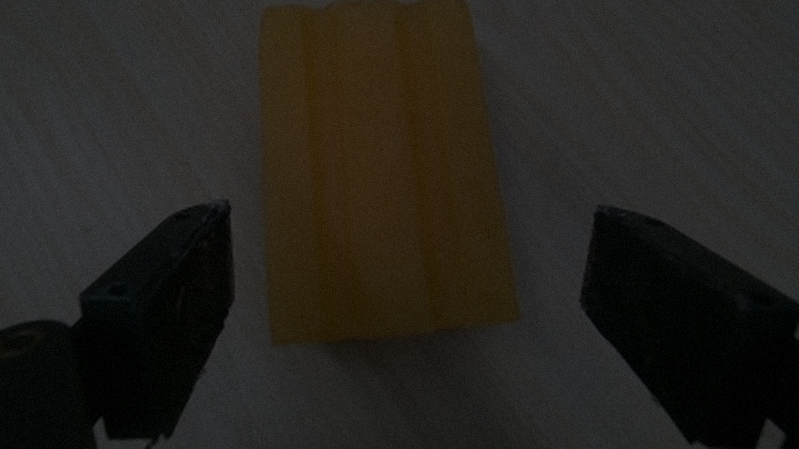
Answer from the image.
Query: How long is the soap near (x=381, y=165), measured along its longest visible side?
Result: 10.6 centimeters
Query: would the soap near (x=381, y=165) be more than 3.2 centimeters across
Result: Yes
